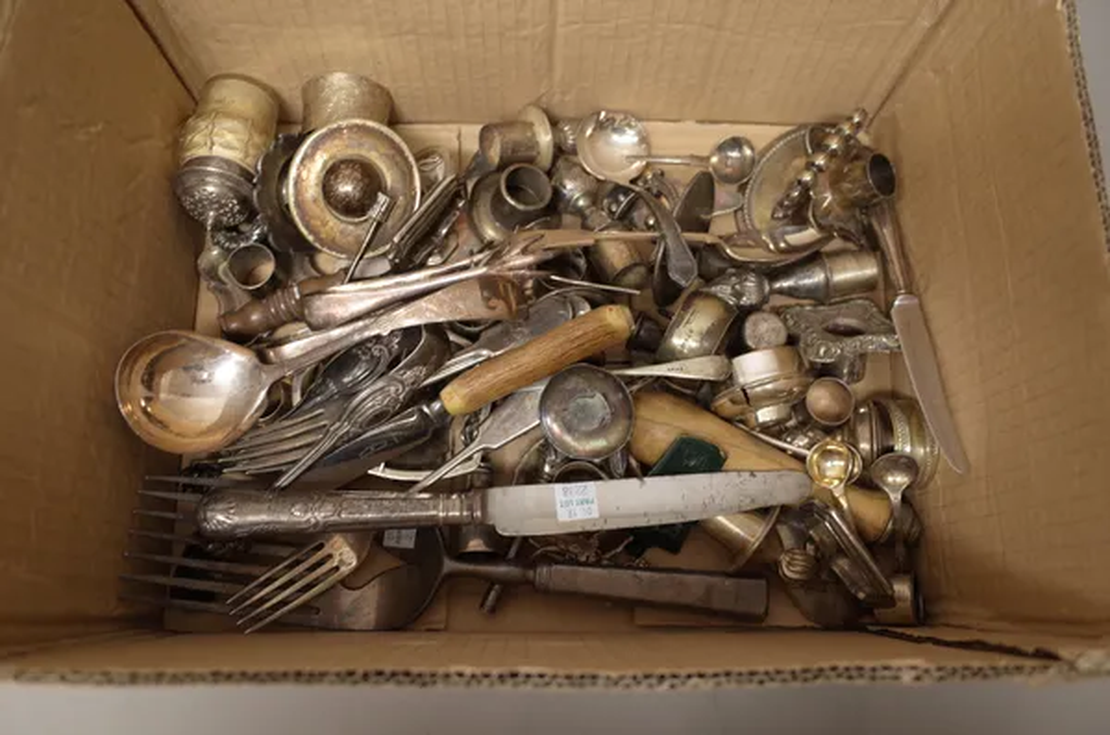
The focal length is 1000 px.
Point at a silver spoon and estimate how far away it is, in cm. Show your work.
Pixel: (237, 378)
Endpoints: (123, 411), (507, 286)
Apparent size = sqrt((507 - 123)^2 + (411 - 286)^2) = 404 px
Physical size: about 16.5 cm
Depth = focal length * physical size / apparent size = 1000 * 16.5 / 404 = 40.8 cm
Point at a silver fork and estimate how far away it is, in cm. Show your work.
Pixel: (298, 578)
Endpoints: (237, 615), (370, 535)
Apparent size = sqrt((370 - 237)^2 + (615 - 535)^2) = 155 px
Physical size: about 6.0 cm
Depth = focal length * physical size / apparent size = 1000 * 6.0 / 155 = 38.7 cm
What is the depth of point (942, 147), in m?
0.414
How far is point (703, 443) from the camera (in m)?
0.406
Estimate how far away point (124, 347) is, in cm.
39.8
